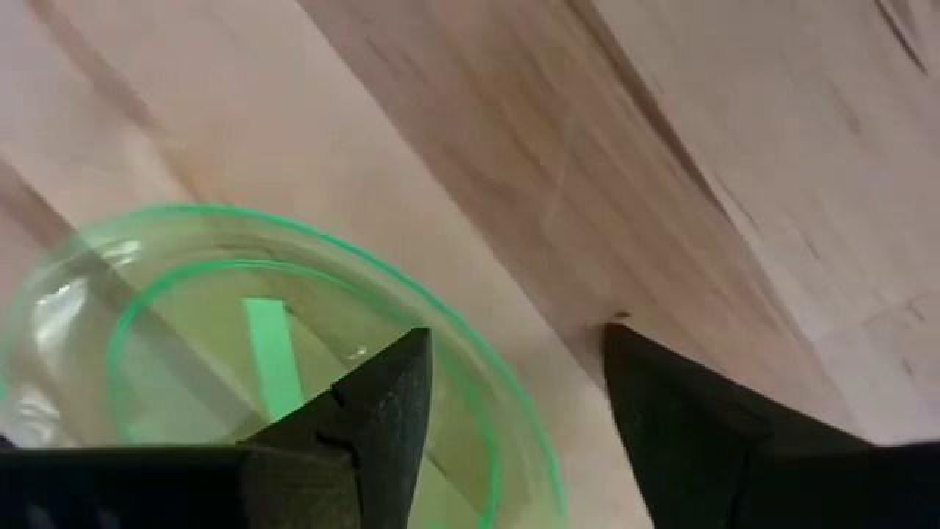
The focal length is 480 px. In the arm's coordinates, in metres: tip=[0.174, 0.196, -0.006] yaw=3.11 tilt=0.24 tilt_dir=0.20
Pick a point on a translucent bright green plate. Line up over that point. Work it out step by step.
Translucent bright green plate: at (221, 353)
Spot straight below the gripper: (528, 347)
Error right in the picture ~ -0.082 m
Error up in the picture ~ -0.013 m
Picture right, in the arm's axes = (cos(yaw), sin(yaw)) = (cos(3.11), sin(3.11)) = (-1.000, 0.032)
Picture up, in the arm's axes = (-sin(yaw), cos(yaw)) = (-0.032, -1.000)
Move = error right * picture right + error up * picture up = -0.082 * (-1.000, 0.032) + (-0.013) * (-0.032, -1.000) = (0.082, 0.010) m
New position = tip + move = (0.174, 0.196) + (0.082, 0.010) = (0.256, 0.206) m
Length of the move = sqrt(0.082**2 + 0.010**2) = 0.083 m
Lined up before moving (within 0.02 m)? 0.083 >= 0.02, so no
